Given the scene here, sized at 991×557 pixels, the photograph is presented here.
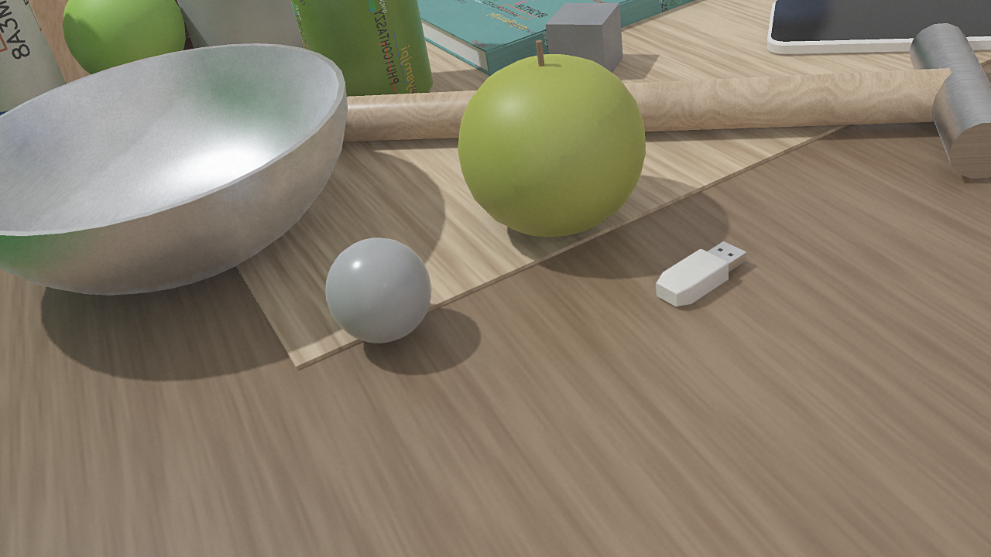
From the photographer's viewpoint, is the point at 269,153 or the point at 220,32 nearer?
the point at 269,153

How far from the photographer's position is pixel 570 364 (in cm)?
32.7

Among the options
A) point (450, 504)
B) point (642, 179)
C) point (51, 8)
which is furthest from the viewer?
point (51, 8)

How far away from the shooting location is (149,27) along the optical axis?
59.3 cm

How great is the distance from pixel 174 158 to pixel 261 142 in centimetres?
4.9

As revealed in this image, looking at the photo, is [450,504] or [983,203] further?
[983,203]

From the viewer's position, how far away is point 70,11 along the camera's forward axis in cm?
58.9

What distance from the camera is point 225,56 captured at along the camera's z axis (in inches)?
18.80

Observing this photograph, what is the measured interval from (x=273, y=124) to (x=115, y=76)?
0.284 feet

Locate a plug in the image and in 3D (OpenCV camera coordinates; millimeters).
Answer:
(698, 274), at (78, -2, 346)

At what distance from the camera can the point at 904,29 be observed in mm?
498

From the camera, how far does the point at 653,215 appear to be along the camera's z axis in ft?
1.313

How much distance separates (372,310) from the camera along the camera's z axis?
1.069ft

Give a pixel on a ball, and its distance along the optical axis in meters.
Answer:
(378, 290), 0.324 meters

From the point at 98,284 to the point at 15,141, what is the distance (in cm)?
13.6

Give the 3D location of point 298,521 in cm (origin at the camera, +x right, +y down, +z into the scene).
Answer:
(-6.3, 7.7, 28.6)

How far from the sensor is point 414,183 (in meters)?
0.452

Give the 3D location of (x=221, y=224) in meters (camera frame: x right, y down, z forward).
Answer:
(-0.107, -0.021, 0.350)

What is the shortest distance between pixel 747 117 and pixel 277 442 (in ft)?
0.880
